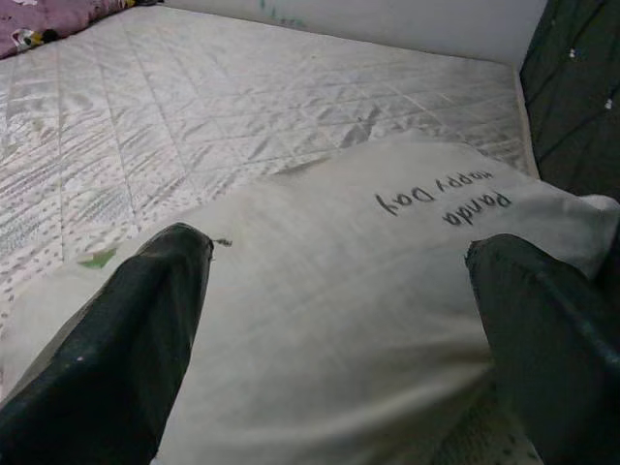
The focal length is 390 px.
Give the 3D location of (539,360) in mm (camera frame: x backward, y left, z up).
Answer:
(-74, -43, -25)

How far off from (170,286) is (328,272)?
0.743 feet

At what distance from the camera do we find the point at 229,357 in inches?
9.79

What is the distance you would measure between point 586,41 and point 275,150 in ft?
1.796

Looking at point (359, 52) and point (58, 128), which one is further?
point (359, 52)

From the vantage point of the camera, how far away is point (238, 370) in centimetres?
24.4

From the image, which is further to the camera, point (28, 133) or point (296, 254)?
point (28, 133)

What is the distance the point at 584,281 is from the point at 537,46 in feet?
3.731

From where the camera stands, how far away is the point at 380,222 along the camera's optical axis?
336mm

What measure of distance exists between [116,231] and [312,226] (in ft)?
1.123

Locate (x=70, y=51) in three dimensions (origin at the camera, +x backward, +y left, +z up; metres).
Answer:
(-1.021, 0.629, 0.463)

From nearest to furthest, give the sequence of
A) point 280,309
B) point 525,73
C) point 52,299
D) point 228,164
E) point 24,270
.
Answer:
point 280,309 → point 52,299 → point 24,270 → point 228,164 → point 525,73

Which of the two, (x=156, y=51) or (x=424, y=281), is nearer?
(x=424, y=281)

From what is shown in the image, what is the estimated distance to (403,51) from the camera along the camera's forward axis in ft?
3.798

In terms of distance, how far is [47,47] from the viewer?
3.384 ft

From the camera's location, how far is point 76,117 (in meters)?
0.767

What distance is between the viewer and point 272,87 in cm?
92.3

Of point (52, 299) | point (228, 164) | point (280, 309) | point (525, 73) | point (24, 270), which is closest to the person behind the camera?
point (280, 309)

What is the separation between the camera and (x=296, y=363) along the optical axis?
251mm

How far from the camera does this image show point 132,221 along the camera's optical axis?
0.559 m

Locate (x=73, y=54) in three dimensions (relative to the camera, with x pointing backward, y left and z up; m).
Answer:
(-1.005, 0.612, 0.448)

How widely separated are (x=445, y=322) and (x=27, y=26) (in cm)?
131.5

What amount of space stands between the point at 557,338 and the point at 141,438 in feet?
0.240
